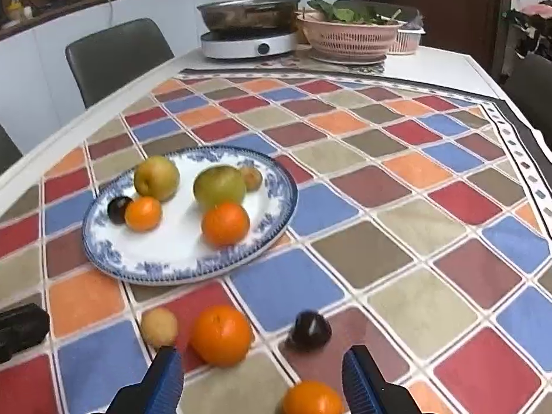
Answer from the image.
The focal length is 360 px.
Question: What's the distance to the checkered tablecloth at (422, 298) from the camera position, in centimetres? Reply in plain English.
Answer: The checkered tablecloth at (422, 298) is at a depth of 26 centimetres.

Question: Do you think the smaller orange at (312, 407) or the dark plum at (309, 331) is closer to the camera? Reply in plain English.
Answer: Checking the smaller orange at (312, 407) against the dark plum at (309, 331), the one with less depth is the smaller orange.

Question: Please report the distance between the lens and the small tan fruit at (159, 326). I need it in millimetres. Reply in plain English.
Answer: The estimated depth of the small tan fruit at (159, 326) from the camera is 234 millimetres.

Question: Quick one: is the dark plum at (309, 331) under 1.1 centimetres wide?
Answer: no

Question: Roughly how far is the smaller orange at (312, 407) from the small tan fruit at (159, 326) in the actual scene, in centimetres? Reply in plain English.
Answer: Straight-line distance, the smaller orange at (312, 407) to the small tan fruit at (159, 326): 11 centimetres.

